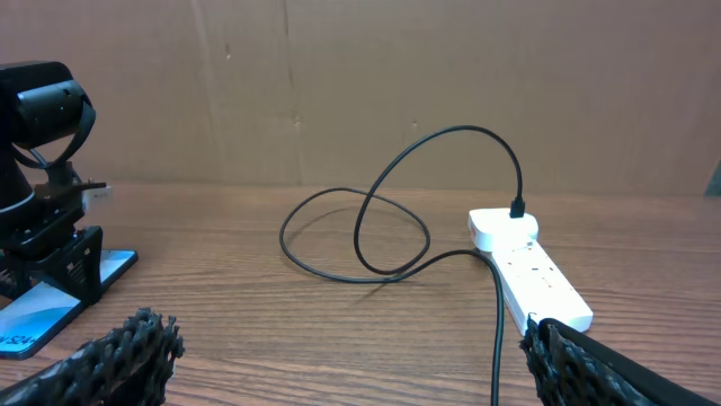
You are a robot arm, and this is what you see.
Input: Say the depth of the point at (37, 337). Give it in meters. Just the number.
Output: 0.325
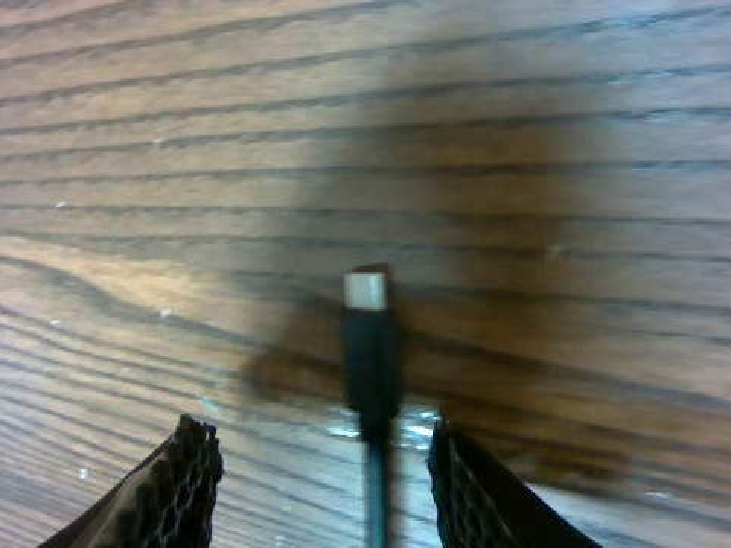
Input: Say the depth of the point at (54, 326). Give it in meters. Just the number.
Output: 0.121
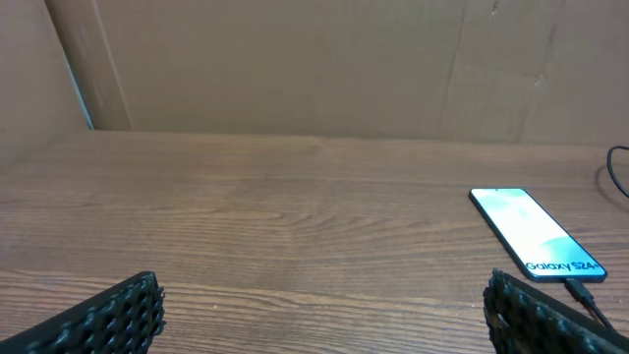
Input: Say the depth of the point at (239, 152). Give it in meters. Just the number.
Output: 0.564
